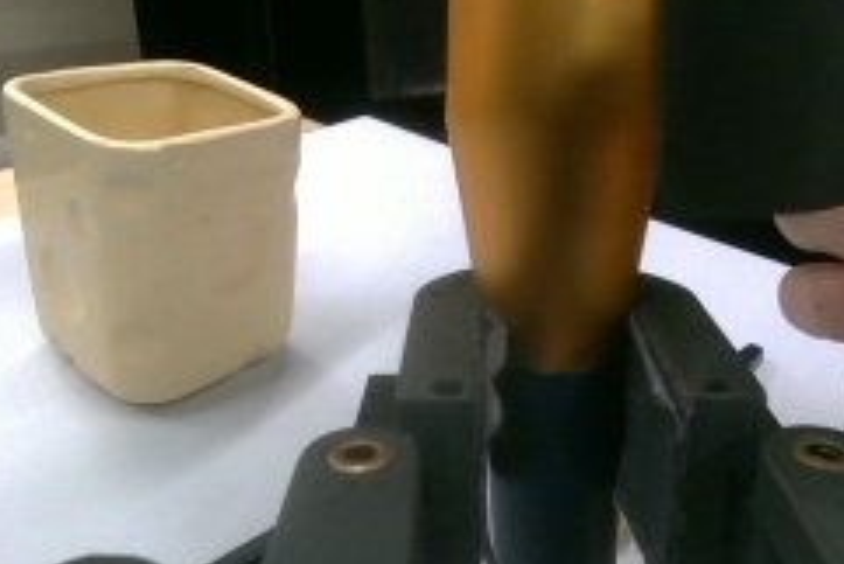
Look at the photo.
Do you know how wide the cream square ceramic cup is?
1: 4.8 centimeters 2: 9.8 centimeters
Answer: 2: 9.8 centimeters
